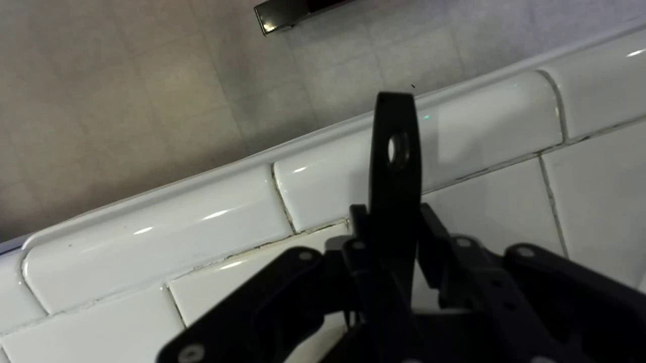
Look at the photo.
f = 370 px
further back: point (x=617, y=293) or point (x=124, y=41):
point (x=124, y=41)
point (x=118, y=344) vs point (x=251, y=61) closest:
point (x=118, y=344)
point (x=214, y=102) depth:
112.2 cm
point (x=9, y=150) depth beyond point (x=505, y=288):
107.3 cm
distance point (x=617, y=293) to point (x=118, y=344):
24.5 cm
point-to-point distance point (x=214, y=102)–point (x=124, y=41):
31.7 cm
